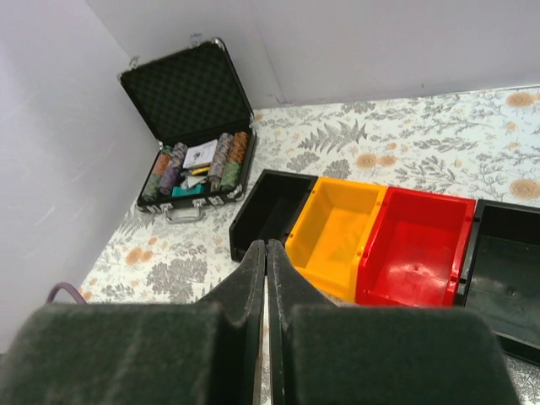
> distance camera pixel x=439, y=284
47.5 cm
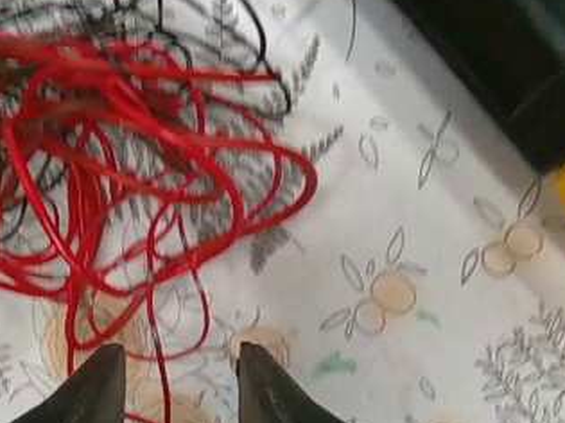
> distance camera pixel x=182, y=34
22.6 cm
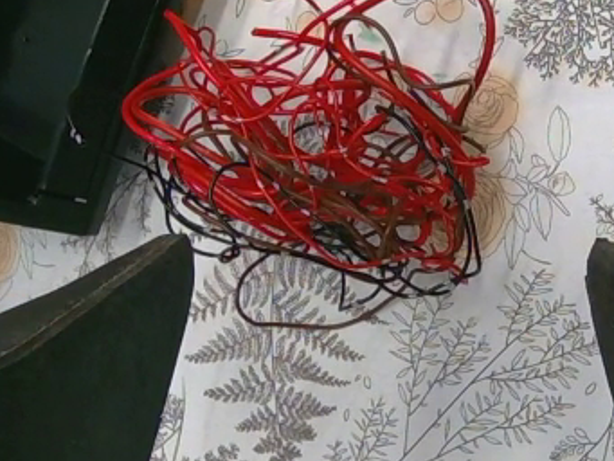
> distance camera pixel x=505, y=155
26.4 cm
